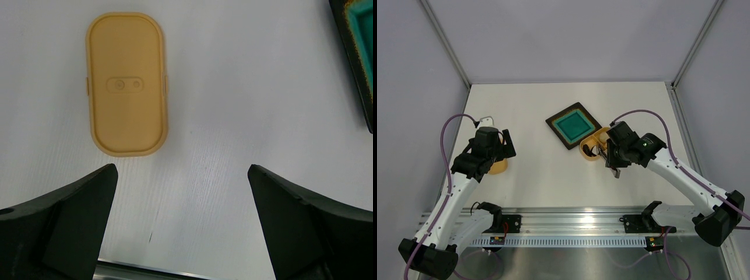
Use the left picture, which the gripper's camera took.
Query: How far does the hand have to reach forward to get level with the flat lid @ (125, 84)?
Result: 6.5 inches
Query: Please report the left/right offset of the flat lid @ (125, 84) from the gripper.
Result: Left 3.1 inches
